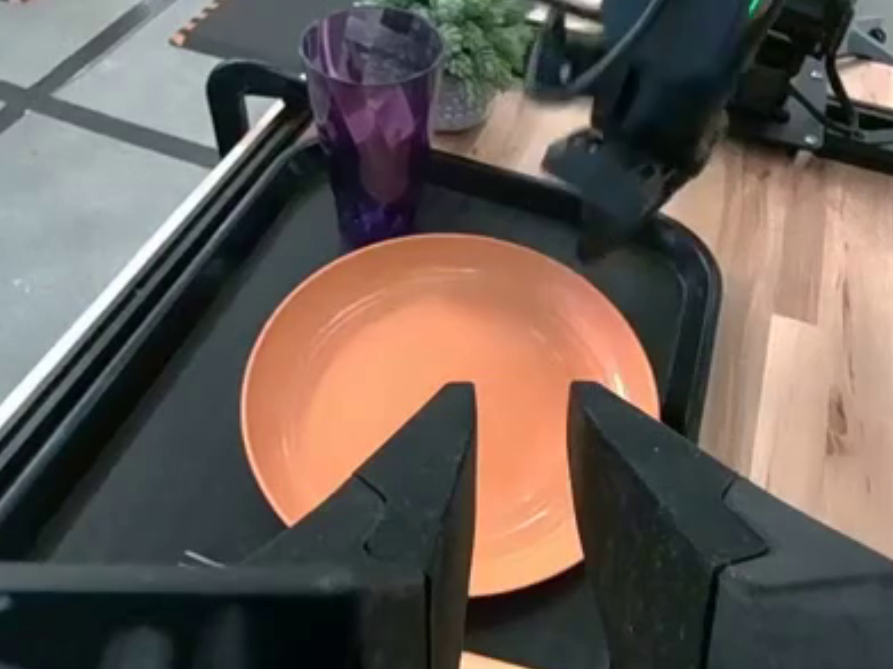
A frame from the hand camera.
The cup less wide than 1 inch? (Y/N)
N
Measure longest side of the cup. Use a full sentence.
The real-world length of the cup comes to approximately 6.2 inches.
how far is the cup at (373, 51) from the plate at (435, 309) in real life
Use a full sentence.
A string stretched from the plate at (435, 309) to the cup at (373, 51) would measure 7.2 inches.
